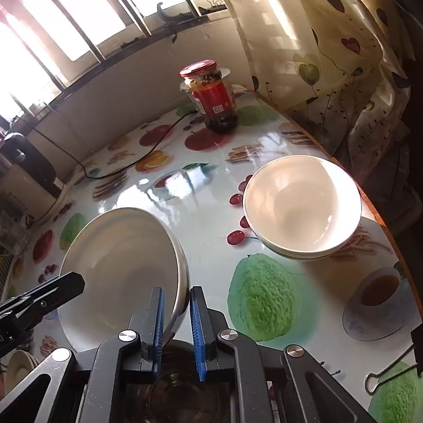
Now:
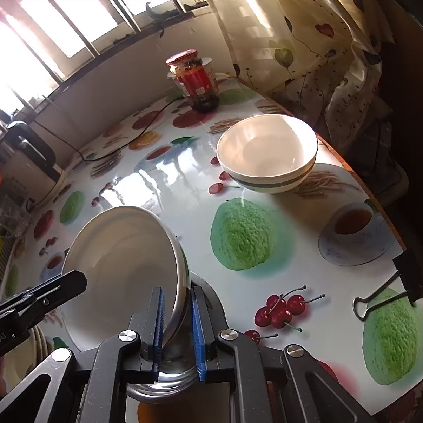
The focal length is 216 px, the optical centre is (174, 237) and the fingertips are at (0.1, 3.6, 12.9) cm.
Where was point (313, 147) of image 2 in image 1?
[356, 211]
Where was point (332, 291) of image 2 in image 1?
[348, 367]
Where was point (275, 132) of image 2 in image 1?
[310, 179]
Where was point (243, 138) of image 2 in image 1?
[274, 185]
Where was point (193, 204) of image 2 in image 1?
[210, 254]
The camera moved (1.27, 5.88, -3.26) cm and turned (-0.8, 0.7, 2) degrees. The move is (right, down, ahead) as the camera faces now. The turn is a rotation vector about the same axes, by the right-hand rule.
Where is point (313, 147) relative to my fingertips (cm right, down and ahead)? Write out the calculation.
In image 1: (356, 211)
Lens distortion: too large to triangulate
Depth ≈ 16.6 cm
Right of the camera ≈ 13.6 cm
Down from the camera ≈ -8.9 cm
From the fingertips = (right, down, depth) − fingertips = (13.6, -8.9, 16.6) − (0.1, 3.6, 12.9) = (13.5, -12.5, 3.7) cm
Is that point where the fingertips would close? no
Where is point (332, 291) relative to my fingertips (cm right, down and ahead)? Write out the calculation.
In image 1: (348, 367)
Lens distortion: too large to triangulate
Depth ≈ 15.2 cm
Right of the camera ≈ 14.3 cm
Down from the camera ≈ 4.8 cm
From the fingertips = (right, down, depth) − fingertips = (14.3, 4.8, 15.2) − (0.1, 3.6, 12.9) = (14.2, 1.2, 2.3) cm
Is that point where the fingertips would close? no
